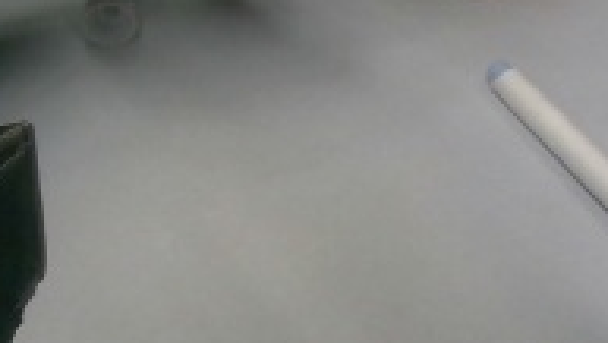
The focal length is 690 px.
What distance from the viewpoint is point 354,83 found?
0.956 ft

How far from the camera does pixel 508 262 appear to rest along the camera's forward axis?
0.224m

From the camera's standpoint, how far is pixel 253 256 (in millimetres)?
235

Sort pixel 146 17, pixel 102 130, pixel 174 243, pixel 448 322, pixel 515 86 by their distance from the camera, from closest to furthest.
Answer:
pixel 448 322
pixel 174 243
pixel 515 86
pixel 102 130
pixel 146 17

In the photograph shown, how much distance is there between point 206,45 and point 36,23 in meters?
0.098

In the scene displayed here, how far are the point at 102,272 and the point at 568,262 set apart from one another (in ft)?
0.506

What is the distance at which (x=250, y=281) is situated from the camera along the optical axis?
22.9 centimetres

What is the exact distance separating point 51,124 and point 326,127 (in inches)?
4.67

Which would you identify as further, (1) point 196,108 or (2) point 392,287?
(1) point 196,108

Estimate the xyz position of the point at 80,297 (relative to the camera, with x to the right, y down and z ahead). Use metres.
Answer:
(-0.074, 0.042, 0.231)

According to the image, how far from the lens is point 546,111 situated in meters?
0.253

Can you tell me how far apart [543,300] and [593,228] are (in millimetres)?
35

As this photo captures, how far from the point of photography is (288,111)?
0.929ft

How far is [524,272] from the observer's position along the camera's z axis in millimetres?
221

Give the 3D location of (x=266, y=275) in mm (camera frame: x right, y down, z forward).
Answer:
(-13, 34, 230)

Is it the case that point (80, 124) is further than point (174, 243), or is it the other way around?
point (80, 124)

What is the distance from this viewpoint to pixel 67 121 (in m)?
0.293

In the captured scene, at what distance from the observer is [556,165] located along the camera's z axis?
249 mm

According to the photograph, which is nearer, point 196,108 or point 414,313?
point 414,313

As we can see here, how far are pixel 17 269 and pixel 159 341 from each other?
143 mm

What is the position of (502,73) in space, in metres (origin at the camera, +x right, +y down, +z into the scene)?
(0.078, -0.039, 0.269)

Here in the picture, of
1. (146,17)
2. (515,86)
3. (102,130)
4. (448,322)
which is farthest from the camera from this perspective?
(146,17)

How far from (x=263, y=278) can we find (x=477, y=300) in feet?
0.224
